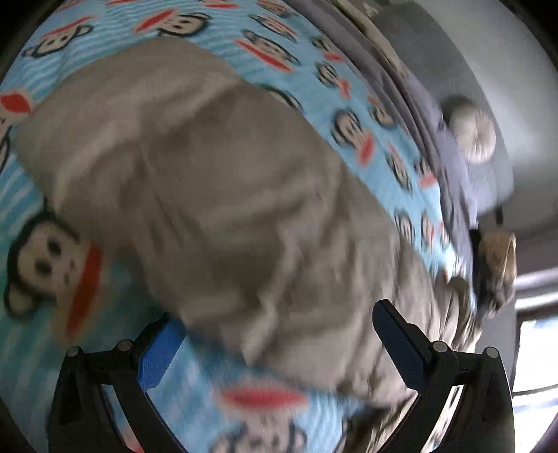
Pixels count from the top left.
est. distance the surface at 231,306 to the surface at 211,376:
1.6 inches
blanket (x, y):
314,91
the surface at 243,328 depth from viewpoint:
3.4 inches
